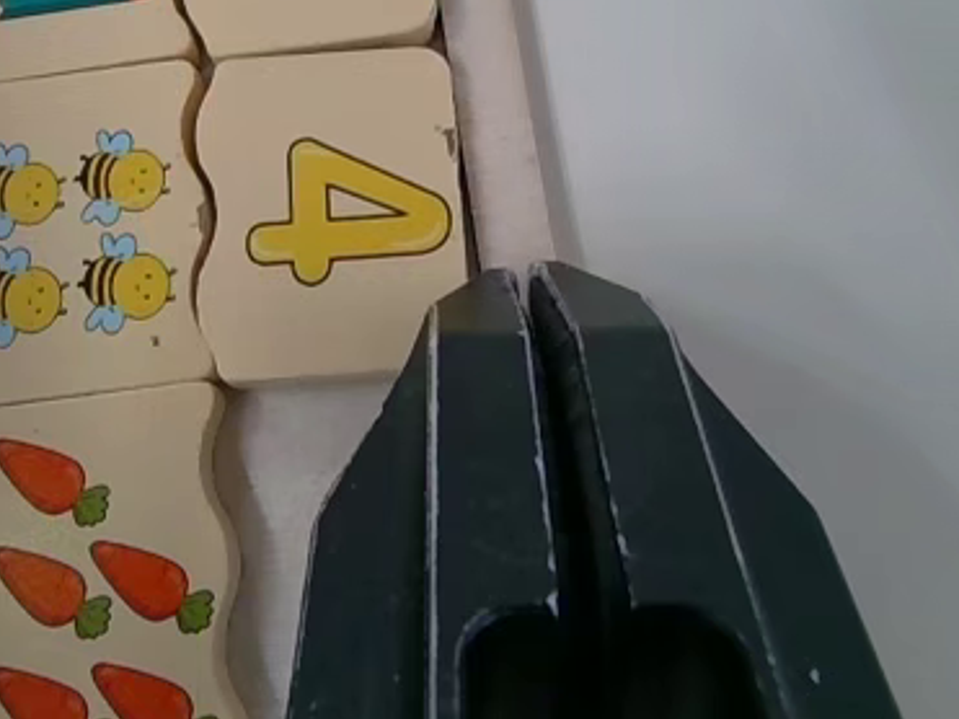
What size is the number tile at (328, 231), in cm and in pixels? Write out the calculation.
Physical size ≈ 3.6 cm
Opposite edges: (316, 55), (339, 377)
Size in the image = √((339 - 316)² + (377 - 55)²) = 323 px
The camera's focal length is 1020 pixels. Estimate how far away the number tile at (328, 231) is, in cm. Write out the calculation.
Depth = focal length · physical size / size in the image = 1020 · 3.6 / 323 = 11.4 cm
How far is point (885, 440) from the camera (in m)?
0.106
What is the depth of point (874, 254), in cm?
11.2
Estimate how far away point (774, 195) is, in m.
0.114
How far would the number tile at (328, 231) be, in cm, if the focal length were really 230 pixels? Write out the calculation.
Depth = focal length · physical size / size in the image = 230 · 3.6 / 323 = 2.6 cm
